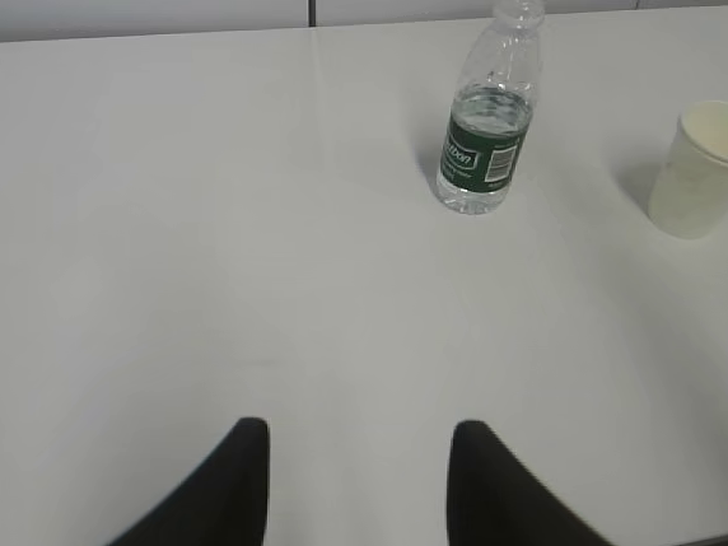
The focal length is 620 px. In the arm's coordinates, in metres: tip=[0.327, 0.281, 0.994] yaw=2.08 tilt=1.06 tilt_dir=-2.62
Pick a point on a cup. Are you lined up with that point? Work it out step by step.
Cup: at (709, 169)
Going straight down, the gripper lands: below the image
Error right in the image ~ 0.240 m
Error up in the image ~ 0.290 m
Image right, in the arm's axes = (cos(yaw), sin(yaw)) = (cos(2.08), sin(2.08)) = (-0.487, 0.873)
Image up, in the arm's axes = (-sin(yaw), cos(yaw)) = (-0.873, -0.487)
Move = error right * image right + error up * image up = 0.240 * (-0.487, 0.873) + 0.290 * (-0.873, -0.487) = (-0.370, 0.068) m
Target = tip + move = (0.327, 0.281) + (-0.370, 0.068) = (-0.043, 0.349) m
Length of the move = sqrt((-0.370)**2 + 0.068**2) = 0.376 m
Lined up (within 0.02 m)? 0.376 >= 0.02, so no
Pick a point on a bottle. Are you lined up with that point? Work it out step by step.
Bottle: at (488, 127)
Going straight down, the gripper lands: below the image
Error right in the image ~ 0.087 m
Error up in the image ~ 0.314 m
Image right, in the arm's axes = (cos(yaw), sin(yaw)) = (cos(2.08), sin(2.08)) = (-0.487, 0.873)
Image up, in the arm's axes = (-sin(yaw), cos(yaw)) = (-0.873, -0.487)
Move = error right * image right + error up * image up = 0.087 * (-0.487, 0.873) + 0.314 * (-0.873, -0.487) = (-0.316, -0.077) m
Target = tip + move = (0.327, 0.281) + (-0.316, -0.077) = (0.011, 0.204) m
Length of the move = sqrt((-0.316)**2 + (-0.077)**2) = 0.325 m
Lined up (within 0.02 m)? 0.325 >= 0.02, so no
